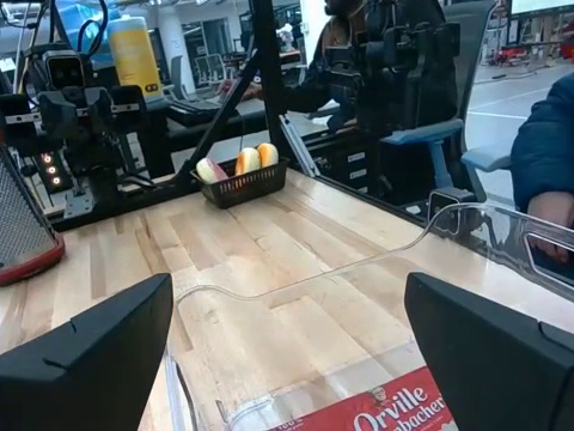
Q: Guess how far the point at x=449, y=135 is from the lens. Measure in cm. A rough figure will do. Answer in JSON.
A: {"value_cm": 130}
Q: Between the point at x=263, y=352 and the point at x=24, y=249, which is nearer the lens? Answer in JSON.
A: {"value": "point at x=263, y=352"}
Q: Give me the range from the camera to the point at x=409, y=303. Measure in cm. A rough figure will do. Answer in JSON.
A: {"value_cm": 11}
